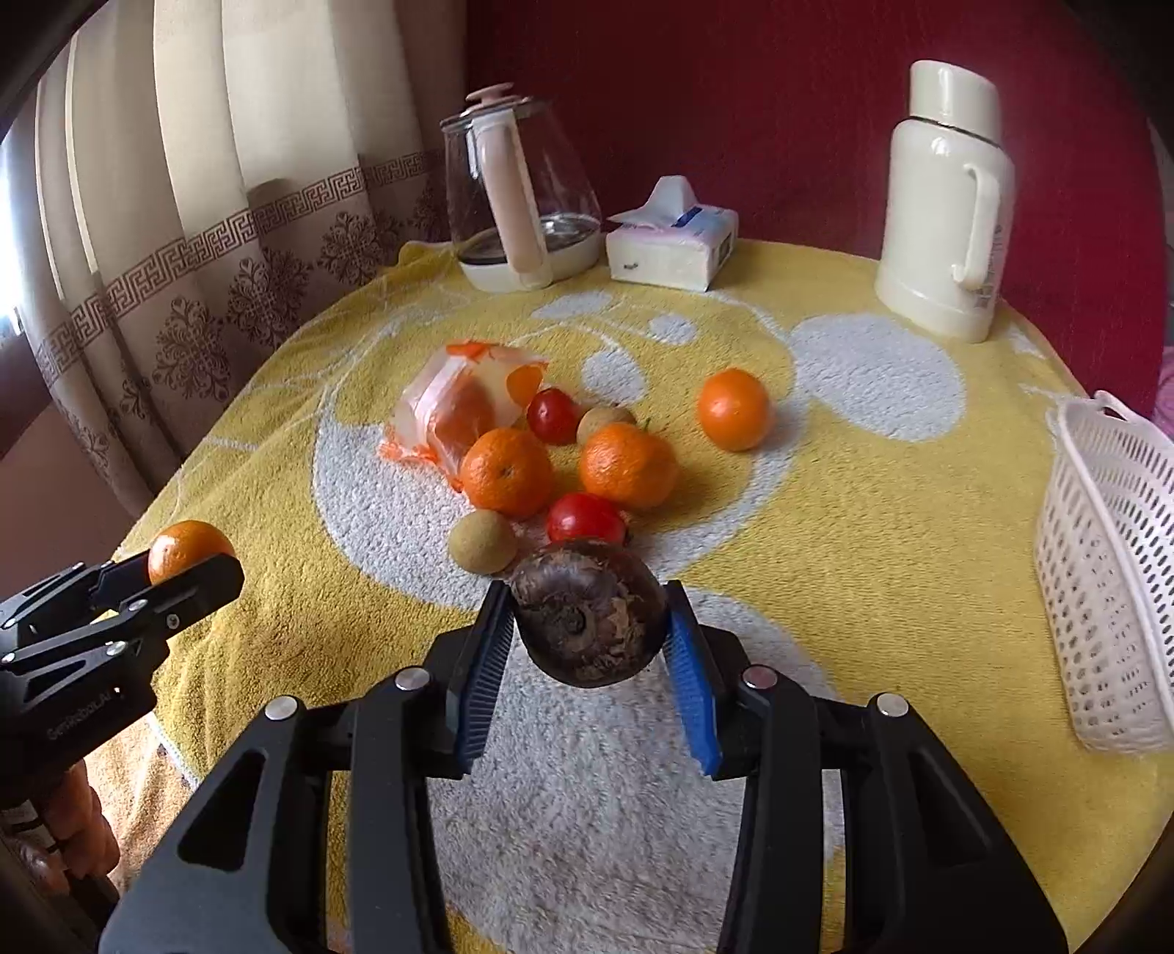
- Determine the physical width of the dark brown fruit seen at (593,610).
(a) 3.8 centimetres
(b) 1.9 centimetres
(c) 7.5 centimetres
- (a) 3.8 centimetres
- depth check: the dark brown fruit seen at (593,610) vs the yellow towel, which is farther
(a) the dark brown fruit
(b) the yellow towel
- (b) the yellow towel
- How far off is the dark brown fruit seen at (593,610) from the round fruit seen at (507,475)?
(a) 9.0 centimetres
(b) 4.1 centimetres
- (a) 9.0 centimetres
